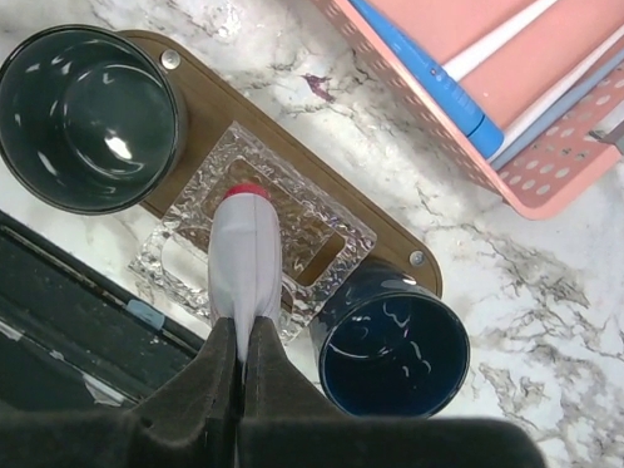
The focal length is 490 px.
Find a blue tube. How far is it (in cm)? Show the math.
Pixel: (456, 103)
Endpoints: (374, 9), (496, 149)
Size in pixels = sqrt((496 - 374)**2 + (149 - 9)**2) = 186 px
True size ~ 12.0 cm
Depth = focal length * true size / size in pixels = 490 * 12.0 / 186 = 31.6 cm
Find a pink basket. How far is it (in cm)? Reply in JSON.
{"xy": [561, 163], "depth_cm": 30.9}
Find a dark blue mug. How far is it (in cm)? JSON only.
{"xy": [392, 345], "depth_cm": 36.7}
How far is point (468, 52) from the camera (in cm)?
33.4
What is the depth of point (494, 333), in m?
0.410
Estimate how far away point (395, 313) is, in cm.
35.9
